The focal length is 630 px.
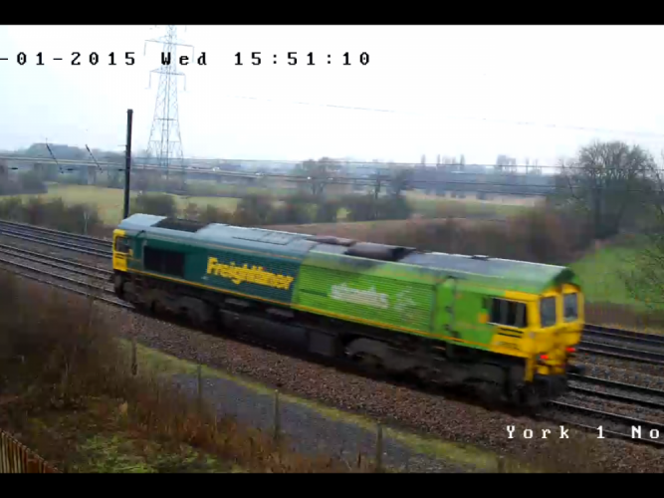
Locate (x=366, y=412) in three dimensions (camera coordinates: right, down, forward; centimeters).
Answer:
(68, 322, 1233)

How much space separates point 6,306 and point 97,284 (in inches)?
400

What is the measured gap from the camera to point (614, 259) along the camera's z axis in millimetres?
25916

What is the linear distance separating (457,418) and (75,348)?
8.18 meters

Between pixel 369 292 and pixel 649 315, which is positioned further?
pixel 649 315

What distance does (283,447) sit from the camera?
32.6 ft

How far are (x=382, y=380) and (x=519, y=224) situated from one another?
43.6ft

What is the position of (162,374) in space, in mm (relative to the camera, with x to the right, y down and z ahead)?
(-3859, 2871, 14256)

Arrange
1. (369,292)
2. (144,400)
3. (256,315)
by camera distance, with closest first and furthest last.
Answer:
1. (144,400)
2. (369,292)
3. (256,315)

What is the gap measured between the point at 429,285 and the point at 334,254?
2.99 metres

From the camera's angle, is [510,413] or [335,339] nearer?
[510,413]

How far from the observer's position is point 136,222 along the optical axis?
2146cm

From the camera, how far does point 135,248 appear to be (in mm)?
20865

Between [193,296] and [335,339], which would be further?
[193,296]

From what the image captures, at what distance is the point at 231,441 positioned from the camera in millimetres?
10049

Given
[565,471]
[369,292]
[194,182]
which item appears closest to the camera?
[565,471]

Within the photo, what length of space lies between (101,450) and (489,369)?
7.49 m

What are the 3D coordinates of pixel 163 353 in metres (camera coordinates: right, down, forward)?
(-4.40, 2.72, 16.35)

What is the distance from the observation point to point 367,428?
11.4m

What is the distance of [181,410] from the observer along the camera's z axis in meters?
11.2

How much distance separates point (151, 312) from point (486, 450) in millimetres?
13096

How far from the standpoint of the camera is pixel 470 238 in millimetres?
25003

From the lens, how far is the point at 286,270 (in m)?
16.6
